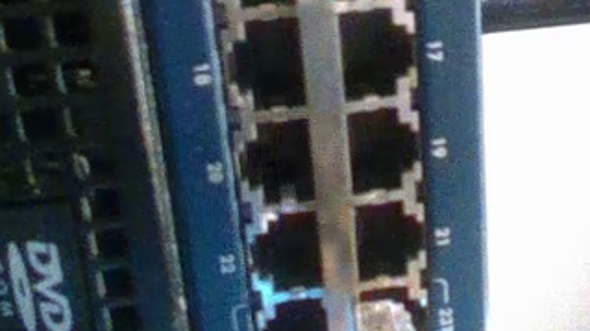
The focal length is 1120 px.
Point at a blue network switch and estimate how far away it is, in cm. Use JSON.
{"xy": [446, 36], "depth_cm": 15.0}
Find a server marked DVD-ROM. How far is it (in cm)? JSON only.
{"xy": [50, 315], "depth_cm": 14.5}
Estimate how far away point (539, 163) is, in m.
3.594
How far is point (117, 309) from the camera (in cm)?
14.8
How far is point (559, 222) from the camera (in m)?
3.702
